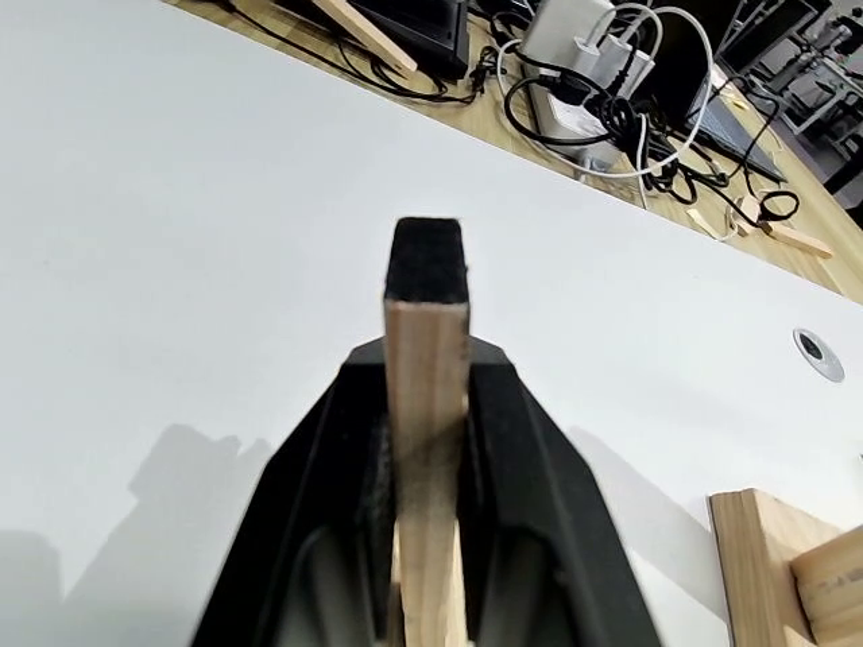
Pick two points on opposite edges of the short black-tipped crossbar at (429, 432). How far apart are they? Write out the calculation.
Real span ≈ 1.1 cm
Opposite edges: (391, 432), (463, 432)
Span in the image = 463 − 391 = 72 px
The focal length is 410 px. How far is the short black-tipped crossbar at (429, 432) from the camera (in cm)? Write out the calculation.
Distance = focal length × real span ÷ span in the image = 410 × 1.1 ÷ 72 = 6.3 cm
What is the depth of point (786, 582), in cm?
19.0
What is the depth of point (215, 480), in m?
0.156
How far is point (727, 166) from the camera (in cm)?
61.5
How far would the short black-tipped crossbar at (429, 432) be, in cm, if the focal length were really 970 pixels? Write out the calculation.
Distance = focal length × real span ÷ span in the image = 970 × 1.1 ÷ 72 = 14.8 cm
